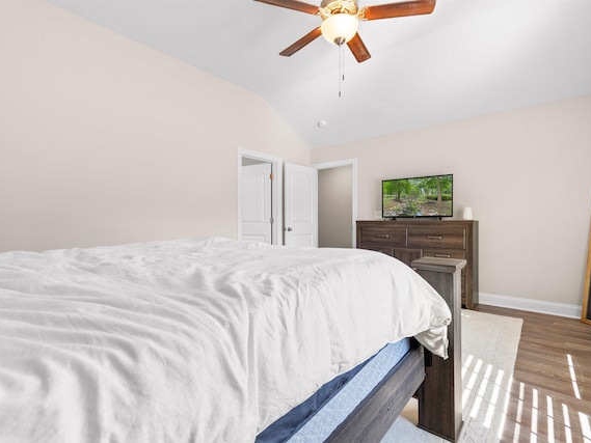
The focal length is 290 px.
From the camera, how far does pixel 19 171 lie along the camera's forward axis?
2.27 meters

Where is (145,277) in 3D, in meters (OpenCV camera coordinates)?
(-0.47, 0.18, 0.92)

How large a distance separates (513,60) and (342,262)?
329 cm

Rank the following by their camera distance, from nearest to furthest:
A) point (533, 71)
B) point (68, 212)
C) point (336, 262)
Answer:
point (336, 262)
point (68, 212)
point (533, 71)

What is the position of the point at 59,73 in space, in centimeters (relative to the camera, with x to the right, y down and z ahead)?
(-200, -126, 247)

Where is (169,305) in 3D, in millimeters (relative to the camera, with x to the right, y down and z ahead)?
(-271, 181, 628)

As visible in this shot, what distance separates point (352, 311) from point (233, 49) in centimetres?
320

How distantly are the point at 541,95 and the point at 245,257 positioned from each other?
383 centimetres

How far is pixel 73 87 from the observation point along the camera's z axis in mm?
2542

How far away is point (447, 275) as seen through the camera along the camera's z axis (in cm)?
138

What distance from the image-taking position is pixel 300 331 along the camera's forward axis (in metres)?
0.73

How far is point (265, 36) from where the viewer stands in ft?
9.69

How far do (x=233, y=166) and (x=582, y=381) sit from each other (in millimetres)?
3756

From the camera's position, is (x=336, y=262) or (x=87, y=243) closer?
(x=336, y=262)

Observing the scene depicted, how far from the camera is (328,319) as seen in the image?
2.76 feet

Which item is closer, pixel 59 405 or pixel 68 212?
pixel 59 405

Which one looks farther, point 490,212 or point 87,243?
point 490,212

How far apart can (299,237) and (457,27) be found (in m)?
3.25

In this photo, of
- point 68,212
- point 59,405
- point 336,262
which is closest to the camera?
point 59,405

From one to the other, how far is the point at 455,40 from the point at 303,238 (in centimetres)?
320

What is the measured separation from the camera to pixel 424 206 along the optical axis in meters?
3.93

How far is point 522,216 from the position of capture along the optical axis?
11.1 ft

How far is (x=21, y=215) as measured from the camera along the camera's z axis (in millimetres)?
2284
